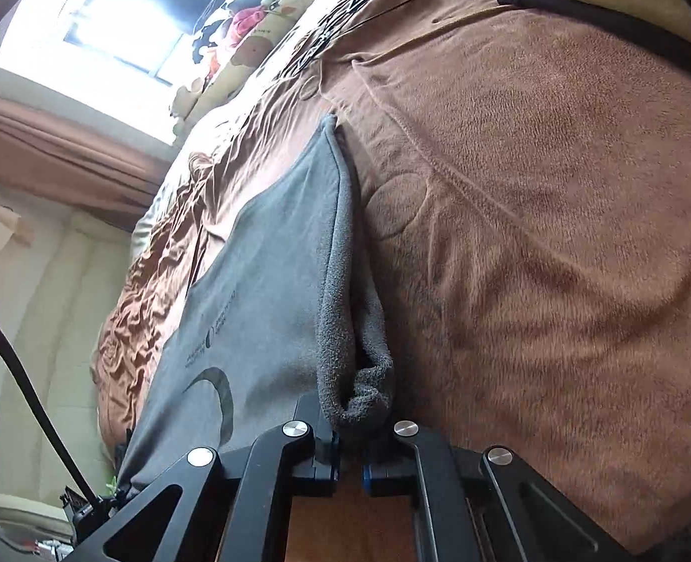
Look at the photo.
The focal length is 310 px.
> For this image, determine the depth of the spot at pixel column 591, row 379. Tell me briefly.
75mm or so.
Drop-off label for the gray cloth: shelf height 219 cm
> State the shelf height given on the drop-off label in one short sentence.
The shelf height on the label is 219 cm.
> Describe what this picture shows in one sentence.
A black two-fingered gripper is at the edge of a gray cloth lying on a brown fleecy cover, with a bright window and curtain in the background.
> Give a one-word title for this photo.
Gripper
> Depth reading at the blanket at column 578, row 203? Tell me briefly.
Roughly 97mm from the viewpoint.
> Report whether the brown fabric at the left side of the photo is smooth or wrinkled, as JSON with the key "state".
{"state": "wrinkled"}
